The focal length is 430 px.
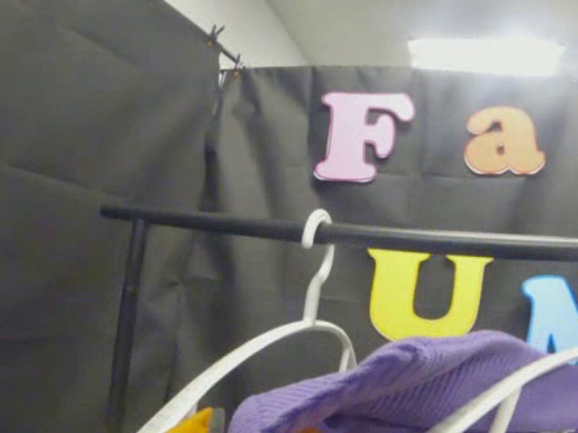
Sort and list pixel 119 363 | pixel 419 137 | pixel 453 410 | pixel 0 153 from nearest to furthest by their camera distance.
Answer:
pixel 453 410 < pixel 119 363 < pixel 0 153 < pixel 419 137

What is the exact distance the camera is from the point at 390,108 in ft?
4.083

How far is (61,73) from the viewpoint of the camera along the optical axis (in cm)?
82.2

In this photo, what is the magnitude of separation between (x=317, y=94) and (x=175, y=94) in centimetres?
46.4

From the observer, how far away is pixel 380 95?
1.270m

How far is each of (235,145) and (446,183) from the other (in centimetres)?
65.2

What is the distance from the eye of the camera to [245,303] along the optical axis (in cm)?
103.7

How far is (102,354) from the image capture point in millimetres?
867

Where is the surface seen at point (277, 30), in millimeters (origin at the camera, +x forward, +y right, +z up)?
(2720, -43, 1505)

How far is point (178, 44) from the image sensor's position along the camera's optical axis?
48.73 inches

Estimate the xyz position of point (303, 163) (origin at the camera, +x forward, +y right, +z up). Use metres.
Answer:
(1.233, 0.045, 0.177)

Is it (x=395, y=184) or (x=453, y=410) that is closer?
(x=453, y=410)

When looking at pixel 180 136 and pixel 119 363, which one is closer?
pixel 119 363

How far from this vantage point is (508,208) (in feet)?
3.469

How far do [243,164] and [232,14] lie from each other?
1421 millimetres

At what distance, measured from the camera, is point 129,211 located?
433mm

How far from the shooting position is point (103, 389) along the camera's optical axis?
0.851 m

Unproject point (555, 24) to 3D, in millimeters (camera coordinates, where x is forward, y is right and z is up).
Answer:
(2263, 2019, 1501)

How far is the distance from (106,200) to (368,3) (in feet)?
8.605

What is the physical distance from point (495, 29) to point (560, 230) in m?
2.386

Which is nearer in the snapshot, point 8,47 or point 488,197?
point 8,47

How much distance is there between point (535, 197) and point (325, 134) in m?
0.672

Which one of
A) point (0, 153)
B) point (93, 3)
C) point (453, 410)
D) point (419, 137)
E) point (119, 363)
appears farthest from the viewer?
point (419, 137)
